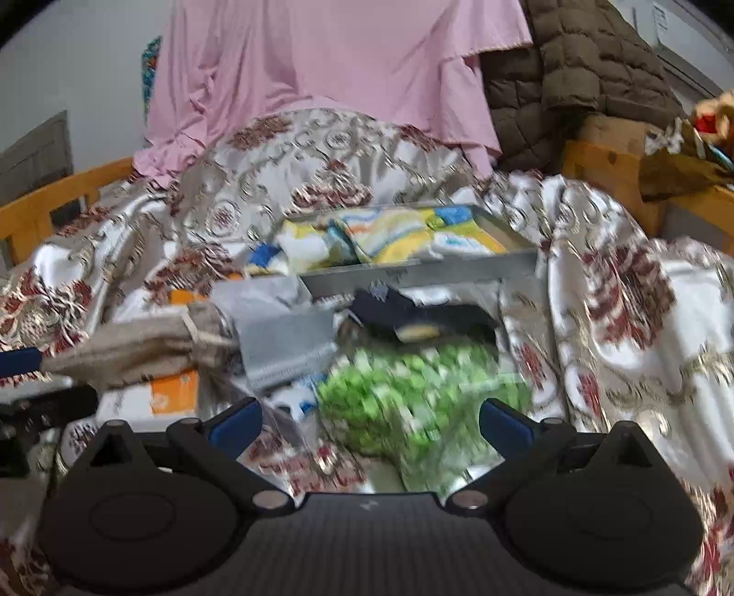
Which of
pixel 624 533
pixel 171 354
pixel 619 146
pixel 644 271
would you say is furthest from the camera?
pixel 619 146

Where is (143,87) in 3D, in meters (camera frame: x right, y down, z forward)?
(-0.872, -0.885, 0.844)

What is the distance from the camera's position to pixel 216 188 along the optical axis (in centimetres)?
56.3

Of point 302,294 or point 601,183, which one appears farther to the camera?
point 601,183

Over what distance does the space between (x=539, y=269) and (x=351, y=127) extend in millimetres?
518

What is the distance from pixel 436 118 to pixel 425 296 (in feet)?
2.353

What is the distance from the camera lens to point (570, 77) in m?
0.453

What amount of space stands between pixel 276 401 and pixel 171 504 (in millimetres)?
187

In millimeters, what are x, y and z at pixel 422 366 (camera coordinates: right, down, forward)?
(34, 31, 222)

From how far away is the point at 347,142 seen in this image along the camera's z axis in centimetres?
63.2

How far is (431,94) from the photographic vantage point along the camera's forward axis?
2.767ft

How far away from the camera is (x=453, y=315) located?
230 mm

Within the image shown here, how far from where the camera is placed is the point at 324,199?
1.957ft

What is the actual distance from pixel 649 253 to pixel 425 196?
1.395 feet

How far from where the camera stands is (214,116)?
2.793 ft

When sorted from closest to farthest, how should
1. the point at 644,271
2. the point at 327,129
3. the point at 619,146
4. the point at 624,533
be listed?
the point at 624,533
the point at 644,271
the point at 619,146
the point at 327,129

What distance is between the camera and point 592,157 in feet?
1.688

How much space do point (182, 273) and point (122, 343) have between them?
0.263 meters

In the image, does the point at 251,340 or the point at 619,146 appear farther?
the point at 619,146

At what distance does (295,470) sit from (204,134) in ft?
3.339

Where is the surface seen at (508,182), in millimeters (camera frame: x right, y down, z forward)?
(287, -287, 634)

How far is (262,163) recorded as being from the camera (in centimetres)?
59.6
